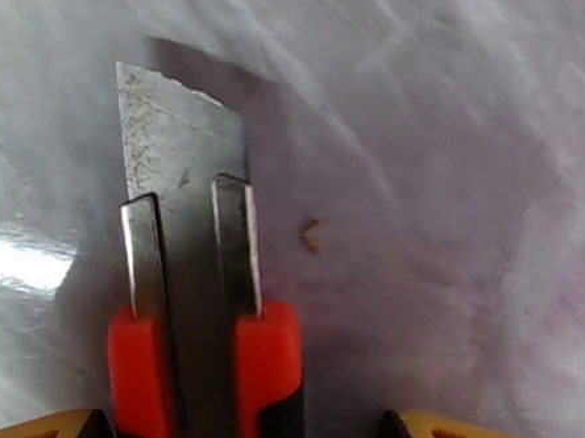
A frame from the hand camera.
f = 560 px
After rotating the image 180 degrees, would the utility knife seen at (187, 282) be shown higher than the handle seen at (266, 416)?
no
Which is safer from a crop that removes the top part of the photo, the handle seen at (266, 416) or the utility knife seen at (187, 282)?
the handle
